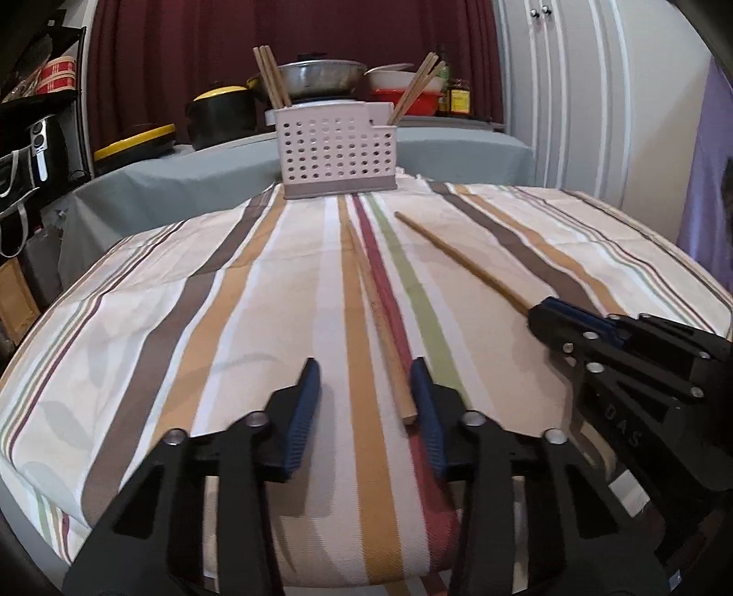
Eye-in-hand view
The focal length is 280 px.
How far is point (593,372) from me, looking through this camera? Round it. About 8 cm from the camera.
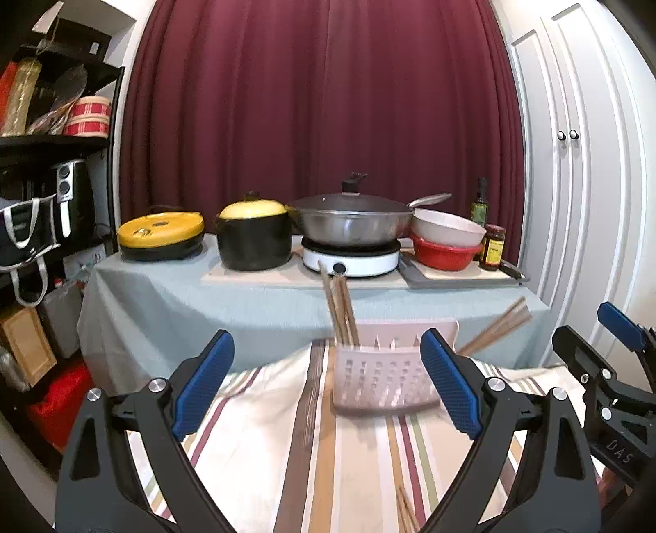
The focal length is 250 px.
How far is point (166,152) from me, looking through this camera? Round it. About 86 cm from the camera.
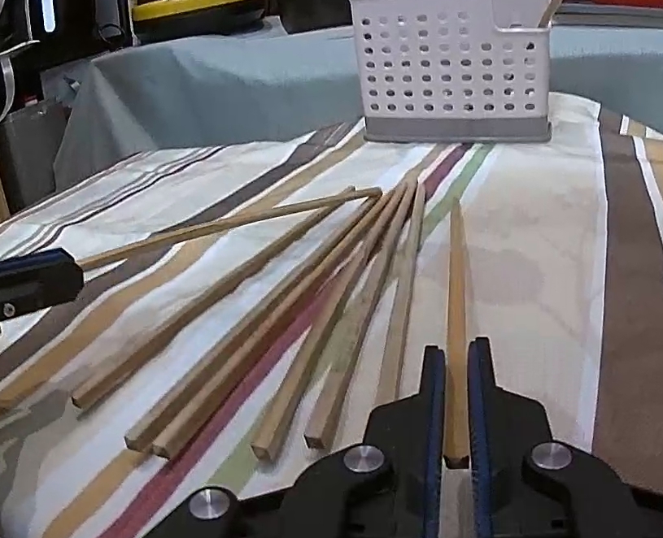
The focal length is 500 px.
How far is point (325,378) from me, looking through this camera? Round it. About 18 cm from the camera.
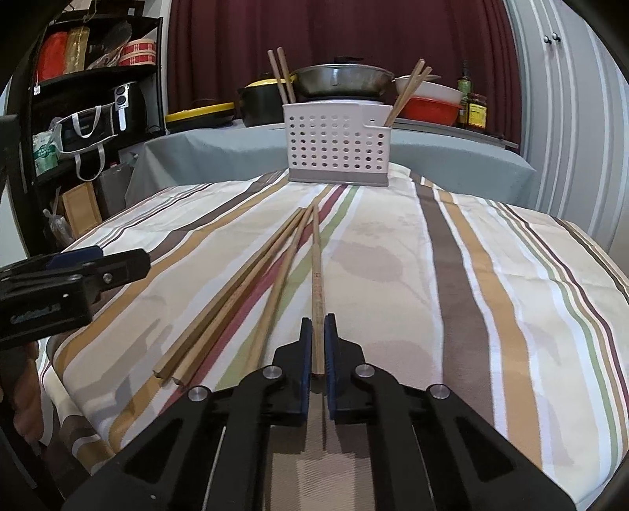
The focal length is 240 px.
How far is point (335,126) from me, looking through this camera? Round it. About 35 cm from the camera.
